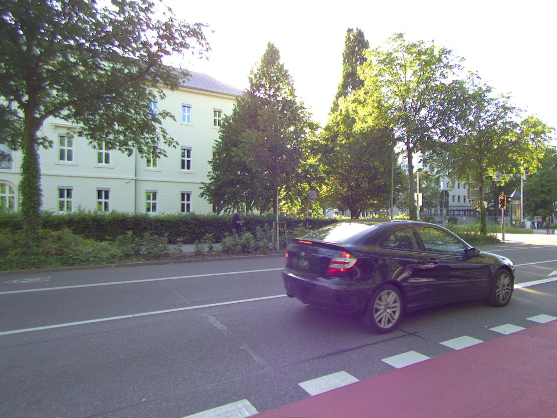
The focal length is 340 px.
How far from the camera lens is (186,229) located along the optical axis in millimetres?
18364

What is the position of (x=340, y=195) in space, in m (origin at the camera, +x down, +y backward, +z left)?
(-1.06, -29.04, -5.36)

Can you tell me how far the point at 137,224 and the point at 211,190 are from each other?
24.7 feet

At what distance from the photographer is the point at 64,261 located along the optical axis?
10690mm

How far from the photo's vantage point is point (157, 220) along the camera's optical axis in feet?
58.1

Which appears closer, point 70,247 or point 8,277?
point 8,277

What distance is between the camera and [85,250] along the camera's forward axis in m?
11.3

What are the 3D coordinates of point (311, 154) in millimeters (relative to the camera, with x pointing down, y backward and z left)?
(-3785, -24633, -2378)

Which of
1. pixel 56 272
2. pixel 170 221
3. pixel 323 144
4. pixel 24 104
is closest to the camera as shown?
pixel 56 272

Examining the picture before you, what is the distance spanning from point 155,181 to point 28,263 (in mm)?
22553

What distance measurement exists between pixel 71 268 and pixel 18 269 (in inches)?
50.0

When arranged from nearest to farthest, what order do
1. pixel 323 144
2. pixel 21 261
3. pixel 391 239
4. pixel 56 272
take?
pixel 391 239, pixel 56 272, pixel 21 261, pixel 323 144

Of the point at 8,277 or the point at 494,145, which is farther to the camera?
the point at 494,145

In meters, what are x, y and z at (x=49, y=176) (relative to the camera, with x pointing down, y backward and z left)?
(-2.41, -28.04, 17.93)

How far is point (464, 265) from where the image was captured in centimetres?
510

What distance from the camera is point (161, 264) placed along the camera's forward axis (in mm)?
10715

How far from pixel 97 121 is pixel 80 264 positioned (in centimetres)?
482

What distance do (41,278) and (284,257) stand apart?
23.6 feet

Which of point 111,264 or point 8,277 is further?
point 111,264

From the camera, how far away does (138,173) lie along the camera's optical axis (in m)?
31.4

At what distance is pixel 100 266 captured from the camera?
1050cm

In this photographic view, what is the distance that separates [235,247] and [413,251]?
34.4 feet

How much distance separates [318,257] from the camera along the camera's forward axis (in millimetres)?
4023
